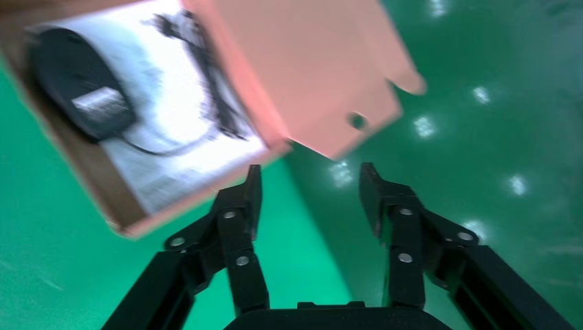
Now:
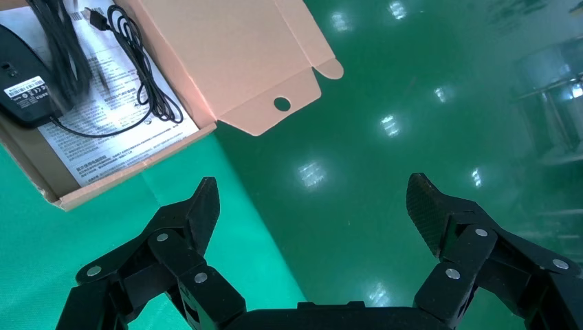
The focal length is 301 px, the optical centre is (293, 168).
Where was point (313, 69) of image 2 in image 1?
[387, 80]
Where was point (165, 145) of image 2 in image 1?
[232, 166]
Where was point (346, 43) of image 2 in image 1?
[415, 48]
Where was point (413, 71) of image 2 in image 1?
[484, 79]
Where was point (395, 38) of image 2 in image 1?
[466, 42]
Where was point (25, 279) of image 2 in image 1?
[90, 311]
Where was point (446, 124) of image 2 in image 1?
[517, 138]
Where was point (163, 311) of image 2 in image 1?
out of view
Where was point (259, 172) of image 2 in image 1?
[324, 193]
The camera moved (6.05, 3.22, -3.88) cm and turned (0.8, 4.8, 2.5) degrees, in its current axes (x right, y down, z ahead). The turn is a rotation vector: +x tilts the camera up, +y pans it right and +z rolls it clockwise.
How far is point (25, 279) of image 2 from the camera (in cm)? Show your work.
Match in image 1: (90, 311)
Lens distortion: small
Corrected for the turn = (90, 311) rotated by (-0.8, -4.8, -2.5) degrees = (57, 335)
Shift in y = 335 - 279 = 56 px
Pixels from centre = 335 - 168 = 167 px
Depth = (focal length · move down - pixels from centre · move ahead) / shift = (301 · 3.22 - 167 · (-3.88)) / 56 = (969.22 - (-647.96)) / 56 = 1617.18 / 56 = 28.9 cm
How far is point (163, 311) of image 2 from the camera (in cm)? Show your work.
Match in image 1: out of view, so can't triangulate
Depth ≈ 33.9 cm
